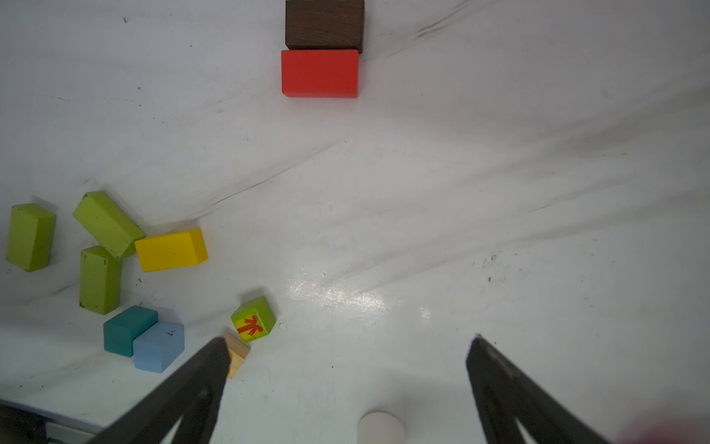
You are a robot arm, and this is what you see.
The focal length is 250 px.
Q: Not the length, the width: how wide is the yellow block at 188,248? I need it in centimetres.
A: 3.0
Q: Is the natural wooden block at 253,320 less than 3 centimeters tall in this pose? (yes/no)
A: Yes.
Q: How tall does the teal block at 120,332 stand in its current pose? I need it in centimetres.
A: 3.0
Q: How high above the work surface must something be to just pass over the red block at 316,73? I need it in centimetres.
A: 1.6
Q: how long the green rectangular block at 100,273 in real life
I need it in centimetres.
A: 6.5
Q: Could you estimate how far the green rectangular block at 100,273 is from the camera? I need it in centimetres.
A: 24.8
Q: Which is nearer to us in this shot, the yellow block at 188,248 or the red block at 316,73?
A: red block
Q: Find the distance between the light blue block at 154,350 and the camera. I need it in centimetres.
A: 23.7
